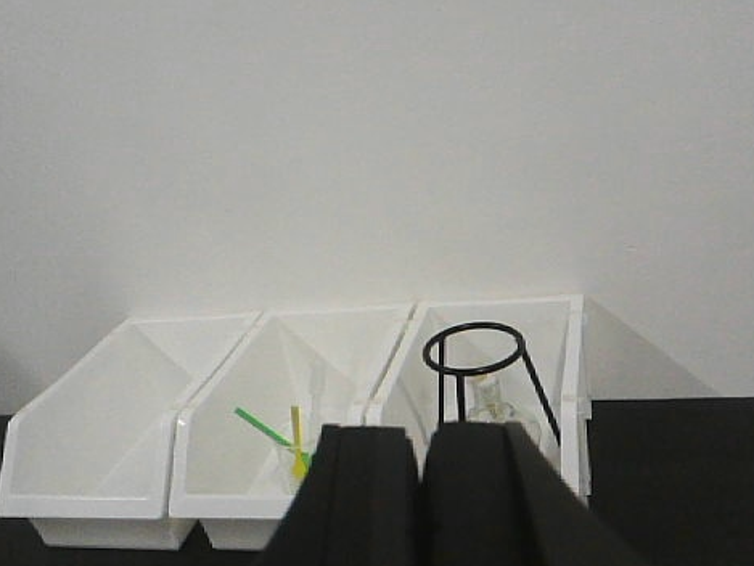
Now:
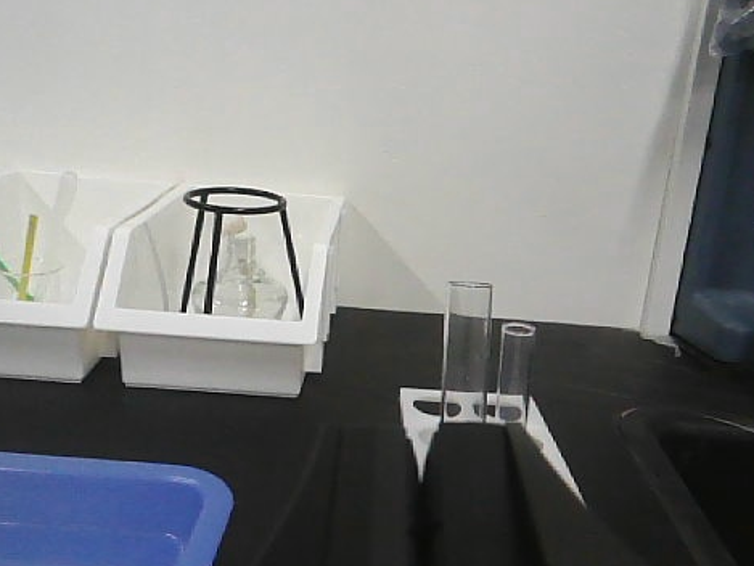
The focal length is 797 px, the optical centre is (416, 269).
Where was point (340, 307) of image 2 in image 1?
[595, 405]
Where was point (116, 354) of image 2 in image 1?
hidden
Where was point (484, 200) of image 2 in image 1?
[744, 276]
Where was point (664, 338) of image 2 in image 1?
out of view
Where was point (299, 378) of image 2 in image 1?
hidden
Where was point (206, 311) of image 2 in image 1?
hidden
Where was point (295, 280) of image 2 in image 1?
[547, 413]
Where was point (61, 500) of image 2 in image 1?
out of view
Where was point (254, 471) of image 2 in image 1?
out of view
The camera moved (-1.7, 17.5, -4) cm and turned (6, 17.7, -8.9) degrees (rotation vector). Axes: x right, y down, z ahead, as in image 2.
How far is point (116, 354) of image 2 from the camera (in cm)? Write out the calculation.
In image 1: hidden, so can't triangulate
Depth by eye ≈ 61.6 cm
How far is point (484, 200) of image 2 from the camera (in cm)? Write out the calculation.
In image 1: (744, 276)
Lens distortion: small
Without the rotation = (744, 276) rotated by (-6, -17.7, 8.9) degrees = (473, 386)
Parallax in y = 386 - 200 = 186 px
Pixels from centre = 386 - 269 = 117 px
Depth = (focal length × move down - pixels from centre × move ahead) / parallax = (797 × 17.5 - 117 × (-4)) / 186 = (13947.5 - (-468)) / 186 = 14415.5 / 186 = 77.5 cm
